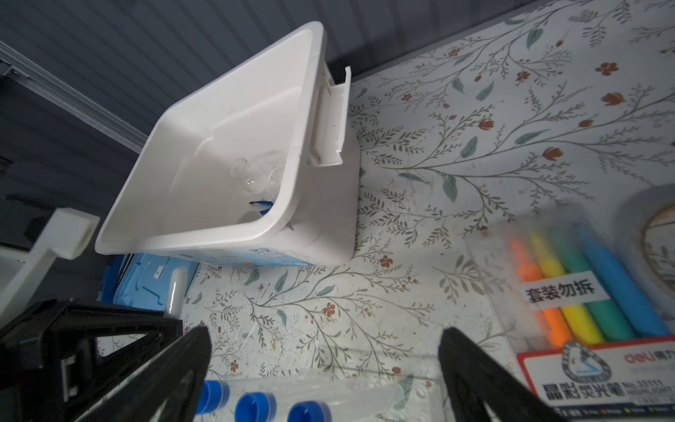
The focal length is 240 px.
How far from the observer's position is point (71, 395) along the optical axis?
0.162 metres

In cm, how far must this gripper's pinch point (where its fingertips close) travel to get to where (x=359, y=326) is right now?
19.6

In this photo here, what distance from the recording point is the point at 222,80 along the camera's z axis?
0.325m

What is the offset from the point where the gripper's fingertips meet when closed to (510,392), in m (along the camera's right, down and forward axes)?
(0.052, -0.003, -0.030)

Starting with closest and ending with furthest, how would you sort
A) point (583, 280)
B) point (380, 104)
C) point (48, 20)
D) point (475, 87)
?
point (583, 280), point (475, 87), point (380, 104), point (48, 20)

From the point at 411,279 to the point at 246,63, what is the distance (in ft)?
1.048

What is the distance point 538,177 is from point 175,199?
476 mm

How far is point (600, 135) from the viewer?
23.0cm

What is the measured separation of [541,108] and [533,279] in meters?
0.189

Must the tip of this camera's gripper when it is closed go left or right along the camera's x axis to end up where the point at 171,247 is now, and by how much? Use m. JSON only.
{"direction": "left", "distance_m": 0.135}

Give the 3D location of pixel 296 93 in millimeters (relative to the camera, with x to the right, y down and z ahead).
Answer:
(-39, -144, 323)

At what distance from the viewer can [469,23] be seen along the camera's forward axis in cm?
39.1

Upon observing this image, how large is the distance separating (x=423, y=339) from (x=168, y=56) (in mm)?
677

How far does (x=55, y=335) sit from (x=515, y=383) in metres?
0.250

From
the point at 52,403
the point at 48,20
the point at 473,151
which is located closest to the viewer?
the point at 52,403

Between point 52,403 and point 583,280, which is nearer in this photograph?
point 52,403

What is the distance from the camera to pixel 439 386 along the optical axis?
0.703 feet

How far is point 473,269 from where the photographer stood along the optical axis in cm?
23.8

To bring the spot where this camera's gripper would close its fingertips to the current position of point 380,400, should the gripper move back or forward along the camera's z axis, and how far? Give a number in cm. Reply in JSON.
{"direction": "forward", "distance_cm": 12.1}

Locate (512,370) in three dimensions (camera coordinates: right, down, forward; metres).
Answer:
(0.155, 0.128, 0.195)

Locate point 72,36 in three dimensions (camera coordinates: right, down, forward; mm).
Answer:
(-540, -340, 504)

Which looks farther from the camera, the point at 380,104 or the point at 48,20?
the point at 48,20

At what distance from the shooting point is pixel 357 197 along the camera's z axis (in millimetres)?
332

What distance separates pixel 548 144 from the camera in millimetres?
250

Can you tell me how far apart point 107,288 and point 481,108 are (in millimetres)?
805

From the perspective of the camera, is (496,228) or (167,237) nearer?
(167,237)

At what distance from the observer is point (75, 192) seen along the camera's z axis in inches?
25.53
